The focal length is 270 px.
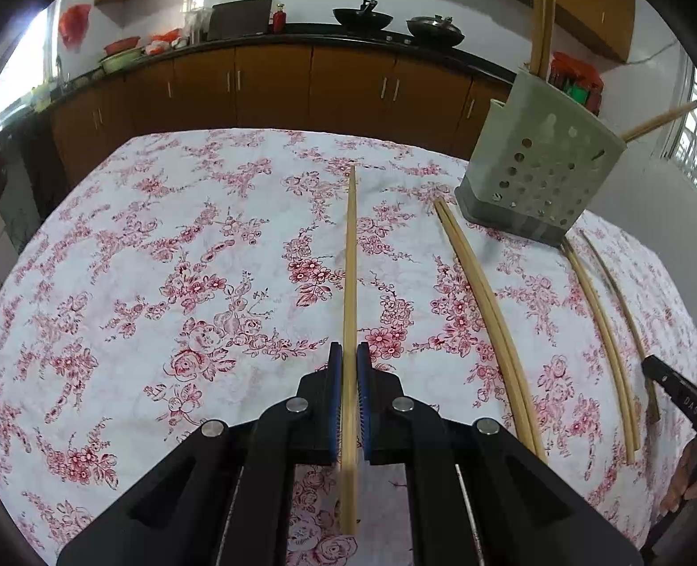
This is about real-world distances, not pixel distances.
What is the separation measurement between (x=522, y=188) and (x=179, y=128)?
1672 mm

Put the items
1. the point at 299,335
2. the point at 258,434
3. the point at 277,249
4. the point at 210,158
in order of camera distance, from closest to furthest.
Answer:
the point at 258,434 → the point at 299,335 → the point at 277,249 → the point at 210,158

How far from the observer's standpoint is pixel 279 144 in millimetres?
271

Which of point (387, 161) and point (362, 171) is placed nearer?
point (362, 171)

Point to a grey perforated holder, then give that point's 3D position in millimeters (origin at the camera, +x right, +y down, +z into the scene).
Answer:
(540, 171), at (161, -93, 173)

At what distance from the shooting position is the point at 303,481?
9.1cm

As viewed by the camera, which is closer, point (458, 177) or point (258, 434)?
point (258, 434)

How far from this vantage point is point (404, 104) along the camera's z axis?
109.9 centimetres

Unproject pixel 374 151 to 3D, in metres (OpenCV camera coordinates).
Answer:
(0.029, -0.149, 0.285)

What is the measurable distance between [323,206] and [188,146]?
0.21 m

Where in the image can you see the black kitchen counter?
[305, 32]

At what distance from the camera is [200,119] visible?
1132 mm

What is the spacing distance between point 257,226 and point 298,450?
15.3cm

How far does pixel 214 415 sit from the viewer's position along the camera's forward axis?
102 millimetres

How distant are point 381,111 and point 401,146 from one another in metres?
1.06

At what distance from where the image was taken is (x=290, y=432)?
2.68 inches

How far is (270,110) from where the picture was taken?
3.715 feet

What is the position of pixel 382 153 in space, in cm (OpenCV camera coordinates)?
(3.8, -14.8, 28.6)

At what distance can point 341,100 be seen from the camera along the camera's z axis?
1100 mm

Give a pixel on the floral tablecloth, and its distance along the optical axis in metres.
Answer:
(172, 260), 0.151 metres
